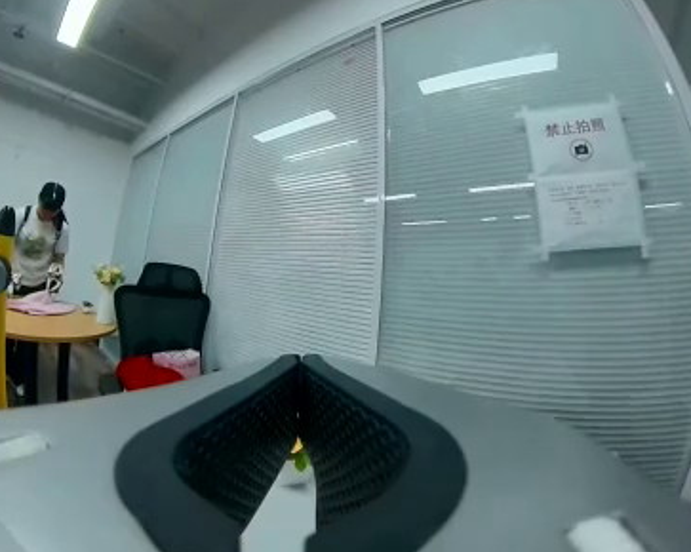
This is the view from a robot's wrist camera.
- the surface at (44, 164) vs the surface at (385, 200) closest: The surface at (385, 200)
- more distant of the surface at (459, 69) / the surface at (96, 67): The surface at (96, 67)
- range to the surface at (334, 295): 111.7 centimeters
